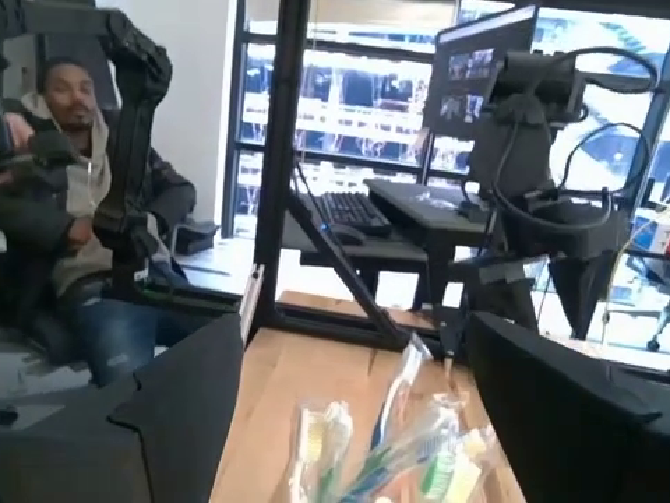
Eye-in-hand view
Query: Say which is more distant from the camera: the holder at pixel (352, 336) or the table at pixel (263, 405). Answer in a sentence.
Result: Of the holder at pixel (352, 336) and the table at pixel (263, 405), the one farther from the camera is the holder.
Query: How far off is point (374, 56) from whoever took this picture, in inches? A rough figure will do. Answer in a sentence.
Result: Along the camera's viewing axis, point (374, 56) is 132 inches out.
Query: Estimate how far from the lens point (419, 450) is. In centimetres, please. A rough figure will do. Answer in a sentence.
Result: The distance from the camera to point (419, 450) is 30 centimetres.
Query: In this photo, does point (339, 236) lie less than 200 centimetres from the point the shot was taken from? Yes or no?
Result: yes
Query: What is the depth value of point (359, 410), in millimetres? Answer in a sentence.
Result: From the viewpoint of this photo, point (359, 410) is 574 millimetres away.
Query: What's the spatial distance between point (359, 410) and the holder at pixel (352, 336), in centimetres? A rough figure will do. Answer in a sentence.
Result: The estimated distance from the holder at pixel (352, 336) to point (359, 410) is 18 centimetres.
